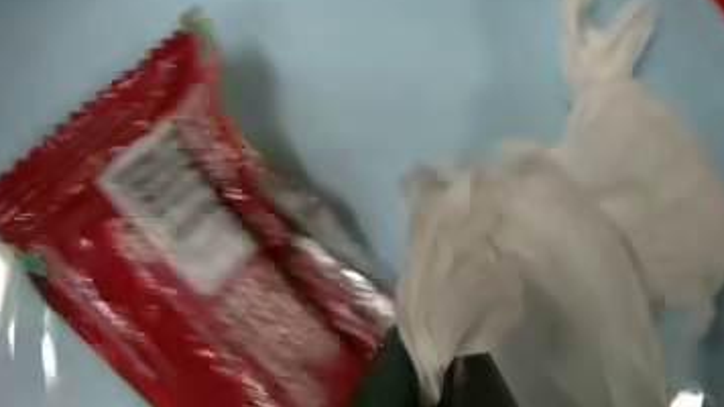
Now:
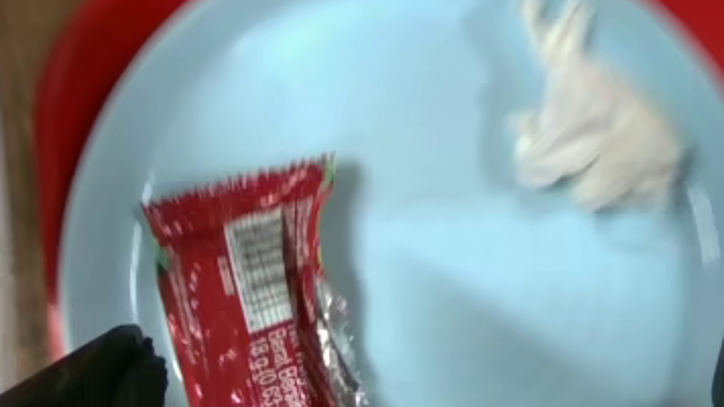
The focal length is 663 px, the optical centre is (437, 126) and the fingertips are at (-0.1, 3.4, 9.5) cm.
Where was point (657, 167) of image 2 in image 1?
[708, 269]
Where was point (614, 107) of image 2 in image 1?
[668, 166]
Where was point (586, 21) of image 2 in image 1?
[642, 40]
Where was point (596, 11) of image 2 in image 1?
[656, 31]
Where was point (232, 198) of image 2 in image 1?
[90, 138]
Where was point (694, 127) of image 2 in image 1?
out of view
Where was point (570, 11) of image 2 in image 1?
[626, 18]
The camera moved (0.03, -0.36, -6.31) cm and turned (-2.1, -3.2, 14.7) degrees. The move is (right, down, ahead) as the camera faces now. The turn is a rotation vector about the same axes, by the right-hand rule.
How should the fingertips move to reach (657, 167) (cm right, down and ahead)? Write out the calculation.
Same point in image 1: (708, 269)
Lens distortion: small
Without the rotation = (708, 269) rotated by (2.1, 3.2, -14.7) degrees = (776, 168)
Shift in x = 776 − 657 = 119 px
Pixels from centre = 776 − 437 = 339 px
Depth = (focal length × move right − pixels from centre × move ahead) ÷ shift = (663 × 0.03 − 339 × (-6.31)) ÷ 119 = (19.89 − (-2139.09)) ÷ 119 = 2158.98 ÷ 119 = 18.1 cm
Right of the camera = (x − centre x) × depth ÷ focal length = (657 − 437) × 18.1 ÷ 663 = 6.0 cm
Down from the camera = (y − centre y) × depth ÷ focal length = (167 − 126) × 18.1 ÷ 663 = 1.1 cm
Offset = (right, down, depth) − fingertips = (6.0, 1.1, 18.1) − (-0.1, 3.4, 9.5) = (6.1, -2.3, 8.6) cm
If I closed now, would that point be between the fingertips? no
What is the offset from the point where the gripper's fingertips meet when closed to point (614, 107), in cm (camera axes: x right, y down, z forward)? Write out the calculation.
Same point in image 1: (668, 166)
Lens distortion: small
Without the rotation = (668, 166) rotated by (2.1, 3.2, -14.7) degrees = (710, 77)
Shift in x = 710 − 614 = 96 px
Pixels from centre = 710 − 437 = 273 px
Depth = (focal length × move right − pixels from centre × move ahead) ÷ shift = (663 × 0.03 − 273 × (-6.31)) ÷ 96 = (19.89 − (-1722.63)) ÷ 96 = 1742.52 ÷ 96 = 18.2 cm
Right of the camera = (x − centre x) × depth ÷ focal length = (614 − 437) × 18.2 ÷ 663 = 4.9 cm
Down from the camera = (y − centre y) × depth ÷ focal length = (107 − 126) × 18.2 ÷ 663 = -0.5 cm
Offset = (right, down, depth) − fingertips = (4.9, -0.5, 18.2) − (-0.1, 3.4, 9.5) = (5.0, -3.9, 8.7) cm
If I closed now, would that point be between the fingertips? no
